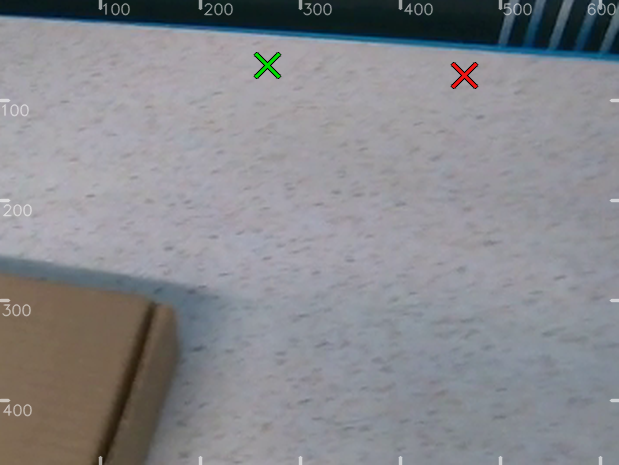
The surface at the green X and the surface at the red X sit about 14.3 centimetres from each other.
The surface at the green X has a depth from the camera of 52.2 centimetres.
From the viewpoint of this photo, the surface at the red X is 51.3 centimetres away.
